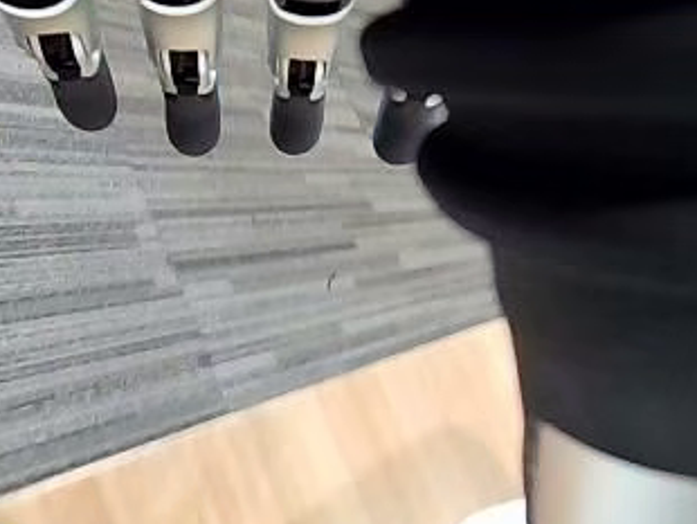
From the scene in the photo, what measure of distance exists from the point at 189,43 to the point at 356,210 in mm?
860

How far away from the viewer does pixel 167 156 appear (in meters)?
0.78

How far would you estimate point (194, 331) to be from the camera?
701 millimetres

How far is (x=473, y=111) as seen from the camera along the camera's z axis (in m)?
0.06

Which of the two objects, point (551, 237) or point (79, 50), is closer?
point (551, 237)

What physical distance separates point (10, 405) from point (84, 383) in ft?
0.23

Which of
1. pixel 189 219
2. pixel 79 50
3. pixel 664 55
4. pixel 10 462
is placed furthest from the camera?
pixel 189 219

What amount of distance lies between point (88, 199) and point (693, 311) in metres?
0.69

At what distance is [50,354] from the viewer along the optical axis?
568mm

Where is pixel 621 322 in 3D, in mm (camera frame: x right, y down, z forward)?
(24, 5, 64)

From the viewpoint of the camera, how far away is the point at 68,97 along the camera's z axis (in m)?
0.17

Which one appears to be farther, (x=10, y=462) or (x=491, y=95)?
(x=10, y=462)

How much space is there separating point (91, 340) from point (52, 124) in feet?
0.80

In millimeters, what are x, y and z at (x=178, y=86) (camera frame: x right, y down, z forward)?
(-45, -46, 171)

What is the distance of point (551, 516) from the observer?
7.8 cm

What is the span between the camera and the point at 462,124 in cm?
6.6

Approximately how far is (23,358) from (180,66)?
0.47 meters

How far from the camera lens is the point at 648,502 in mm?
73

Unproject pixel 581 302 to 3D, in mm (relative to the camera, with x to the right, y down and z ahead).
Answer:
(21, 4, 65)

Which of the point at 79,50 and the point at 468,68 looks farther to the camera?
the point at 79,50

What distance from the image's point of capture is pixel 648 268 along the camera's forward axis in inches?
2.27

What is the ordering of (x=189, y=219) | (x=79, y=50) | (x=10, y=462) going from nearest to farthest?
(x=79, y=50) → (x=10, y=462) → (x=189, y=219)

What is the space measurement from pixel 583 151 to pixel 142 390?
621 millimetres
